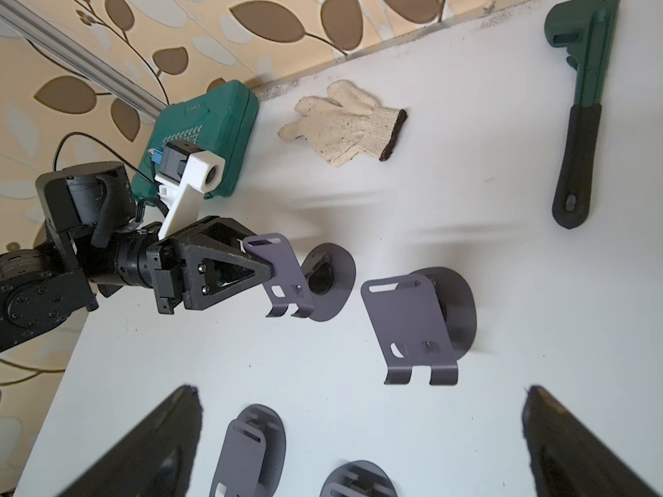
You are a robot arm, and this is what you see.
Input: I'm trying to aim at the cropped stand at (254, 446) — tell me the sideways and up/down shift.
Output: 10.8 cm to the left and 25.4 cm down, then it's aligned.
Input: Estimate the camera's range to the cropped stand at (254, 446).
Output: I'd estimate 33.8 cm.
